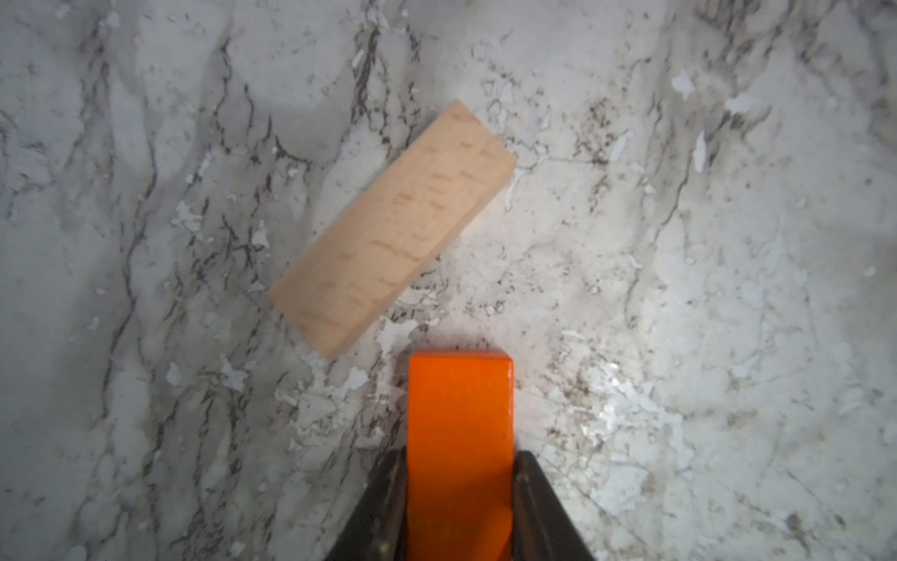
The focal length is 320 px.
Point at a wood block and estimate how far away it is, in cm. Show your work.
Pixel: (393, 227)
Edges: (357, 196), (427, 264)
Apparent span = √((427 − 357)² + (264 − 196)²) = 98 px
Actual span ≈ 2.7 cm
Distance = focal length × actual span / apparent span = 320 × 2.7 / 98 = 8.8 cm
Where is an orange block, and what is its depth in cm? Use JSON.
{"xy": [460, 404], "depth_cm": 8.3}
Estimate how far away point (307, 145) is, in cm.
10.6
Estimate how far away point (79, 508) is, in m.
0.102
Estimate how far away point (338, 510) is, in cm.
10.1
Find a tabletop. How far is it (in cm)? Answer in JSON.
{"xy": [679, 244], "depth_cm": 10.2}
